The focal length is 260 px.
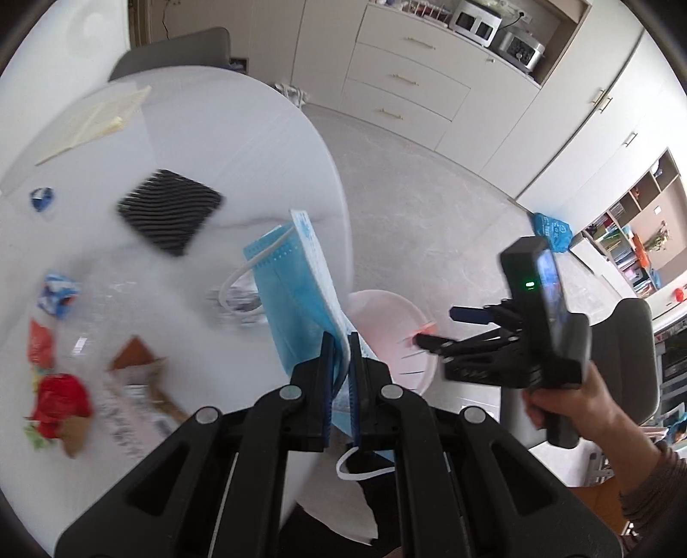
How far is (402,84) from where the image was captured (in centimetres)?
136.5

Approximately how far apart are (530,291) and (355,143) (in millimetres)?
1725

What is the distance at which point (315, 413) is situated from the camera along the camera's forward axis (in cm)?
7.3

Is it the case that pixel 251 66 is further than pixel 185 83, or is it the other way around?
pixel 251 66

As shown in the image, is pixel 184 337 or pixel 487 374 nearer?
pixel 487 374

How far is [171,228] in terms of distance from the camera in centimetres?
25.0

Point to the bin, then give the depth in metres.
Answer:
(387, 313), 0.603 metres

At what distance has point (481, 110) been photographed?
1.301 meters

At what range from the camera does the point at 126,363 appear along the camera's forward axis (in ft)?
0.635

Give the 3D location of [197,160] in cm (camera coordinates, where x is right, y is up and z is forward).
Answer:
(-21.0, 17.9, 32.6)

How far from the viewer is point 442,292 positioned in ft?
4.070

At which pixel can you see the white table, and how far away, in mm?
(215,150), 341 mm

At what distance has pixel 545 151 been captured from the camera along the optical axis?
4.219ft

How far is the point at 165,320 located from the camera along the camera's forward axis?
9.01 inches

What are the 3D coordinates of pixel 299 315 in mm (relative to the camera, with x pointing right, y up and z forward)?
(-18, -16, 121)

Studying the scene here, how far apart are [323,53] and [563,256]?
250.3 centimetres

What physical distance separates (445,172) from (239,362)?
1894 mm

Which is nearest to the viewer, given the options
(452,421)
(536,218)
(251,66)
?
(452,421)

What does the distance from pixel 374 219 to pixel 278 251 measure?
4.136ft

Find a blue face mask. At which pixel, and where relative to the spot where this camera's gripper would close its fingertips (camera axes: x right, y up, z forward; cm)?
[296, 292], offset (-1.9, 2.9, -0.8)
